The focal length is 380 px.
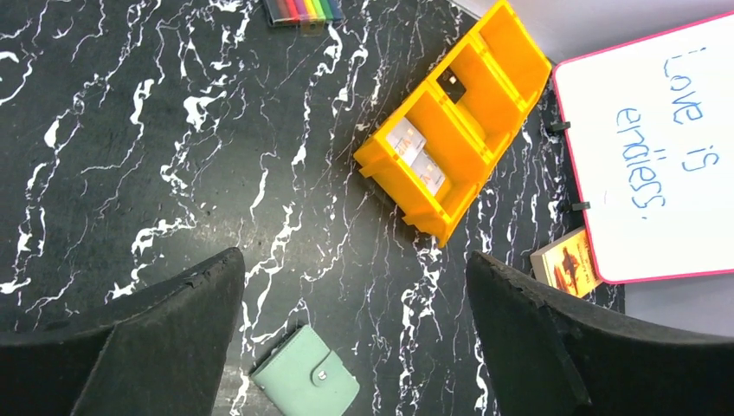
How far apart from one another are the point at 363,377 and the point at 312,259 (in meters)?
0.158

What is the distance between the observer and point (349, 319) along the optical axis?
458 millimetres

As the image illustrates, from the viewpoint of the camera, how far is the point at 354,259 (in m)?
0.474

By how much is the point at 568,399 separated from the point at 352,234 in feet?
1.330

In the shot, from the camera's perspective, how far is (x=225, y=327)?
127 millimetres

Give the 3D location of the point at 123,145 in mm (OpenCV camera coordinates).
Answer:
(-237, -66, 371)

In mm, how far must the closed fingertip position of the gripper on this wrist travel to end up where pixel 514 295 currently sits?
65

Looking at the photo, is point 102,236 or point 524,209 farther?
point 524,209

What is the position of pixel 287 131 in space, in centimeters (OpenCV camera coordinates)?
(-8.8, -9.8, 45.7)

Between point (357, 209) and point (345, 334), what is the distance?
15.6cm

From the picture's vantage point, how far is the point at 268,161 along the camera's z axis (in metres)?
0.440

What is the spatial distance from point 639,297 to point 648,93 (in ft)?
1.307

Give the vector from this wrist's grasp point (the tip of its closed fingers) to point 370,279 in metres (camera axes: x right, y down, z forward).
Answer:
(0.015, 0.069, 0.331)

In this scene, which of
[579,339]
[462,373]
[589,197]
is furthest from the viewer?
[589,197]

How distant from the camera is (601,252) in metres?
0.667

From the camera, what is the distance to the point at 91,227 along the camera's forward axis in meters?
0.349

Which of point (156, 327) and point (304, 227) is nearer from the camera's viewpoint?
point (156, 327)

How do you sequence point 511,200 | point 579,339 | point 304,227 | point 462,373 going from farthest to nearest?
point 511,200 → point 462,373 → point 304,227 → point 579,339

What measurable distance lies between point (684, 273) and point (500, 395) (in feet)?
2.340

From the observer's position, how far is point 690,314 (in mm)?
673

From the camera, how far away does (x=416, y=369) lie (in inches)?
19.45

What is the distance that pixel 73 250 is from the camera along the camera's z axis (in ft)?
1.114

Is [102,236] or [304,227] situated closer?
[102,236]

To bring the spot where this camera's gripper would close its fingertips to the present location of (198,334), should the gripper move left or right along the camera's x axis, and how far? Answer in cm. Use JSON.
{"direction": "left", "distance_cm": 4.4}

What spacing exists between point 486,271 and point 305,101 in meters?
0.400

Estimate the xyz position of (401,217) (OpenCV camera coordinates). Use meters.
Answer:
(0.056, 0.007, 0.517)

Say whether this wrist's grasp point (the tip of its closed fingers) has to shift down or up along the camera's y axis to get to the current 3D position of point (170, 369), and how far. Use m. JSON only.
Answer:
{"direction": "down", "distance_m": 0.021}
